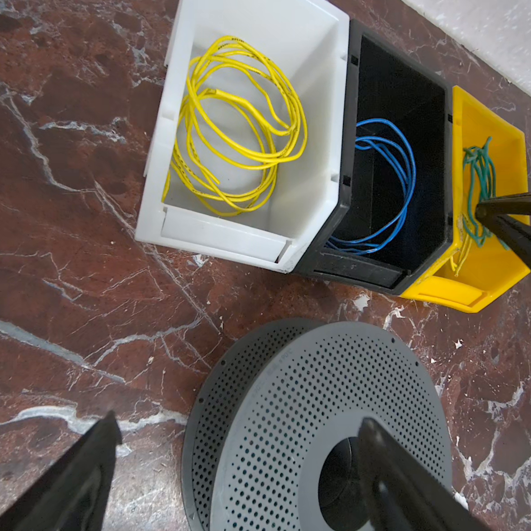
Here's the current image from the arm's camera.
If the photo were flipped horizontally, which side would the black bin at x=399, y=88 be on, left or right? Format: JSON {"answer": "left"}
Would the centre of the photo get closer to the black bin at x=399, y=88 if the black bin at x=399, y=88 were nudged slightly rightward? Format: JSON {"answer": "no"}
